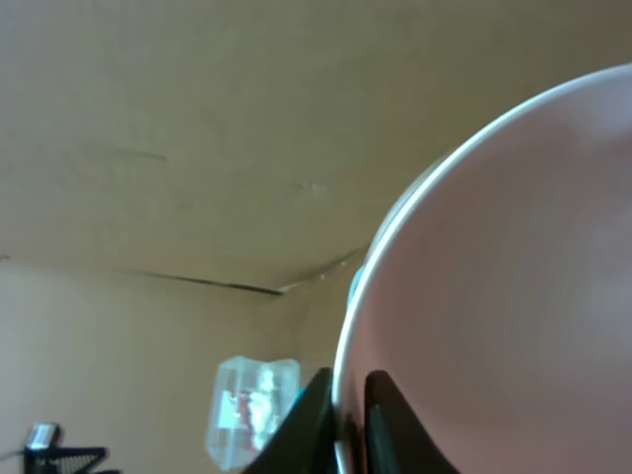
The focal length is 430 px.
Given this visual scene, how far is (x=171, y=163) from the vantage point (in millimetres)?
402

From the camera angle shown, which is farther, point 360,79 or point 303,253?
point 303,253

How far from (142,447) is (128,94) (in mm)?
1020

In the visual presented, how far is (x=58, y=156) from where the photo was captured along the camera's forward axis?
0.41 m

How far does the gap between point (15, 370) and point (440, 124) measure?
3.797 ft

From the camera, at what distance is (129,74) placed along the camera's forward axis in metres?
0.29

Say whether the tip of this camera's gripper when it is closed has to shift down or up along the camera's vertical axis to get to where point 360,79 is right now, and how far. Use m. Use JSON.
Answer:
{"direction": "up", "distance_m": 0.133}

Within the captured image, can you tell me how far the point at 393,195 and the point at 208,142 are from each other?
0.581 feet

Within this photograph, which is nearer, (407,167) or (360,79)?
(360,79)

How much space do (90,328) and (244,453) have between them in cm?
53.1

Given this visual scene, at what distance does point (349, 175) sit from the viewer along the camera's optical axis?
0.39 meters

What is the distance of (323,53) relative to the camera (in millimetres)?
247

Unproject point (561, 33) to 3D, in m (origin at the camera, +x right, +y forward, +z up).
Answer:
(0.126, 0.207, 0.105)

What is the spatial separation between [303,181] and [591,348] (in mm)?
311

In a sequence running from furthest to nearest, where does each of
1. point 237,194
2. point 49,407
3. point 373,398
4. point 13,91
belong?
point 49,407, point 237,194, point 13,91, point 373,398

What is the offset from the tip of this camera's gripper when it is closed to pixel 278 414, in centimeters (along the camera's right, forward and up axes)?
(-7.4, 69.5, -29.0)

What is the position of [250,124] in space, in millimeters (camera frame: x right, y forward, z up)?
(-48, 326, 85)

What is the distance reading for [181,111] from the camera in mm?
319

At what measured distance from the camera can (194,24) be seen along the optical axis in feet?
0.78

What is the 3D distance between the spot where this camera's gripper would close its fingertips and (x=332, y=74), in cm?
21.6

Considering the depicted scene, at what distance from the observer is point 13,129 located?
0.37 metres

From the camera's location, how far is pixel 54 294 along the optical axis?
1.10 meters

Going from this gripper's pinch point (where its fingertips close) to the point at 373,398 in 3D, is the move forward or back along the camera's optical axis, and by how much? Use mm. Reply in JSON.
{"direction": "back", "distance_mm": 17}

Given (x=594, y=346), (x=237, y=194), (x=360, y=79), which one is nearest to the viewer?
(x=594, y=346)

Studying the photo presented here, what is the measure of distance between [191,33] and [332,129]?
0.384 ft

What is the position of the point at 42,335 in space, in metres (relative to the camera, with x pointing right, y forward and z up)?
(-0.651, 1.077, -0.235)
